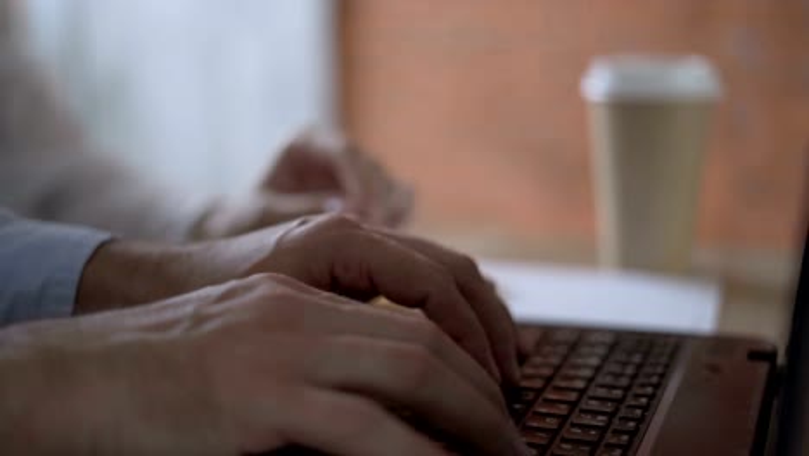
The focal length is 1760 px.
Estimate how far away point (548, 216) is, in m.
1.492
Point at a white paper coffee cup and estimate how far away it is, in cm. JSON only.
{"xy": [649, 154], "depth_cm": 110.2}
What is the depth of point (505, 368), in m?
0.789
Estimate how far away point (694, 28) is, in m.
1.418
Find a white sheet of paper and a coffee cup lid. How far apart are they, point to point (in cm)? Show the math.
White sheet of paper: at (605, 297), depth ~ 106.0 cm
Coffee cup lid: at (650, 78), depth ~ 115.8 cm
Difference in the image plane ~ 14.6 cm
Depth difference = 115.8 - 106.0 = 9.8 cm
Straight-line distance = sqrt(difference in the image plane**2 + depth difference**2) = sqrt(14.6**2 + 9.8**2) = 17.6 cm
